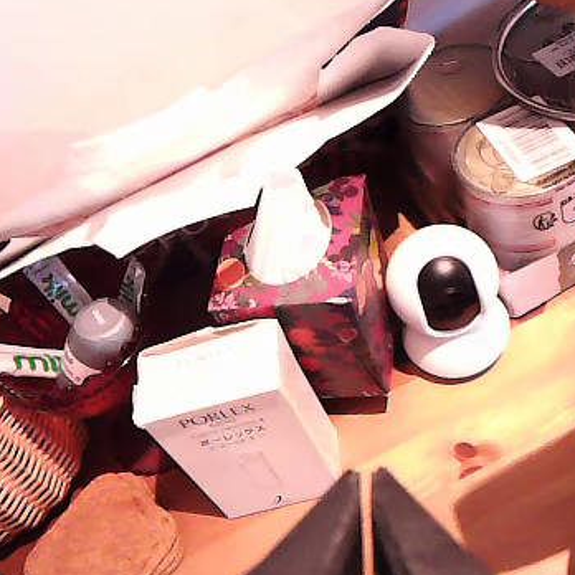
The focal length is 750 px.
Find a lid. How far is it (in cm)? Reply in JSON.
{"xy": [455, 90], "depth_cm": 66.7}
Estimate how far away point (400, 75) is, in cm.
54.1
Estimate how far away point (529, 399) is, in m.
0.587
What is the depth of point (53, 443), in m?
0.632
